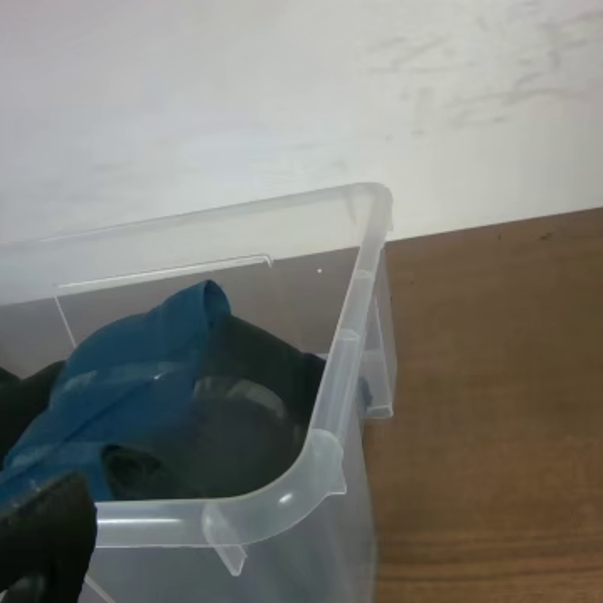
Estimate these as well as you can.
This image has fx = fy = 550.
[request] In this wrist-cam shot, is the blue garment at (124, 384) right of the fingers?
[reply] No.
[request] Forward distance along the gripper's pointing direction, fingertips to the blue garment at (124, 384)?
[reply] The along-axis distance from the fingertips to the blue garment at (124, 384) works out to 21.0 cm.
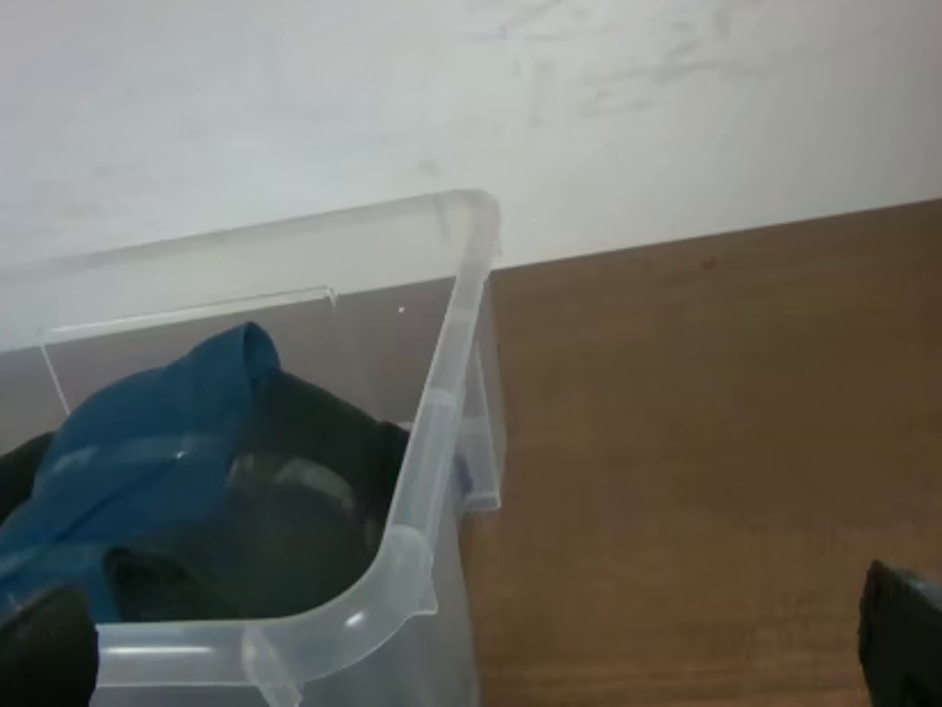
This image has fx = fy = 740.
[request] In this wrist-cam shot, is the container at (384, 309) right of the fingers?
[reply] No.
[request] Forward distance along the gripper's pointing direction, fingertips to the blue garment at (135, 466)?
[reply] The along-axis distance from the fingertips to the blue garment at (135, 466) works out to 20.9 cm.
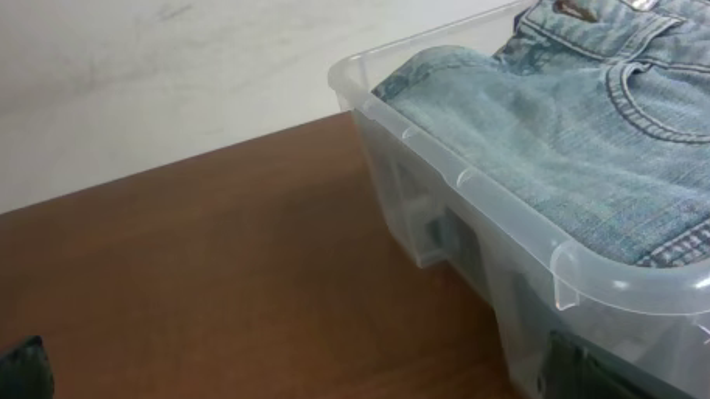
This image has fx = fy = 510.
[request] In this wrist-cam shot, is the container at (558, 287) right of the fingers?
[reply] Yes.
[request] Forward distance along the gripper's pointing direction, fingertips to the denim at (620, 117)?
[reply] The along-axis distance from the fingertips to the denim at (620, 117) works out to 16.5 cm.
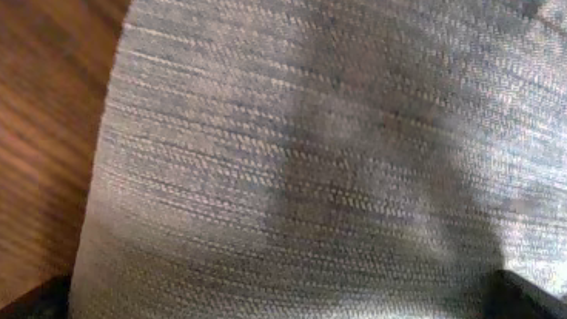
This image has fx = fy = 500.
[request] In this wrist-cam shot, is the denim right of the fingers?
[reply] Yes.
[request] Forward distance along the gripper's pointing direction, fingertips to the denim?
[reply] The along-axis distance from the fingertips to the denim works out to 1.0 cm.
